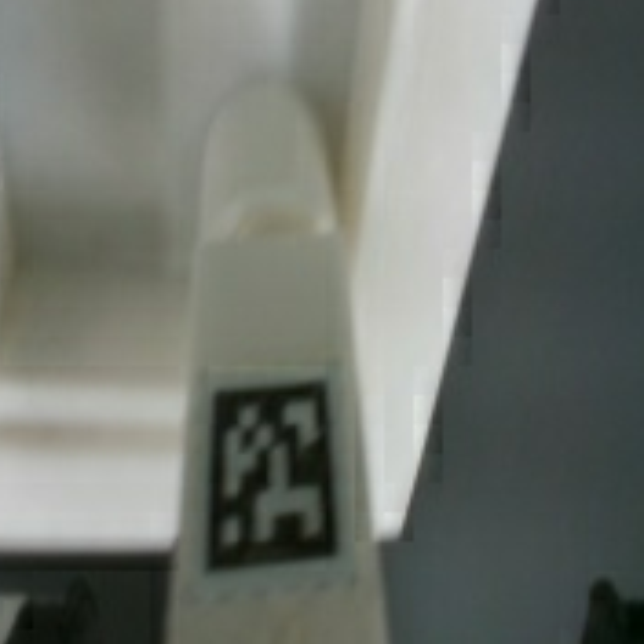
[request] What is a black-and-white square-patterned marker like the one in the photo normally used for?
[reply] Helping a camera identify and track an object
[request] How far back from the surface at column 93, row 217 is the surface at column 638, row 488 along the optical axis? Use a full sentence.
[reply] Behind the surface at column 93, row 217, at a greater camera distance, sits the surface at column 638, row 488, by 0.077 m.
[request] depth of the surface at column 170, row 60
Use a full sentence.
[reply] Measured from the camera, the surface at column 170, row 60 is 0.137 m away.
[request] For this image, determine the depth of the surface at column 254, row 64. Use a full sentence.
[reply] The surface at column 254, row 64 sits 0.140 m from the camera.
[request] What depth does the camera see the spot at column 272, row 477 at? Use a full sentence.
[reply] In camera coordinates, the spot at column 272, row 477 has a depth of 0.095 m.
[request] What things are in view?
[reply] A pale round-ended part with a black-and-white marker, a white tray-like frame, a dark grey surface, and dark gripper parts at the bottom edge
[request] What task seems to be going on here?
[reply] A pale, round-ended part with a printed marker is being held or placed at the corner of a white frame or tray.
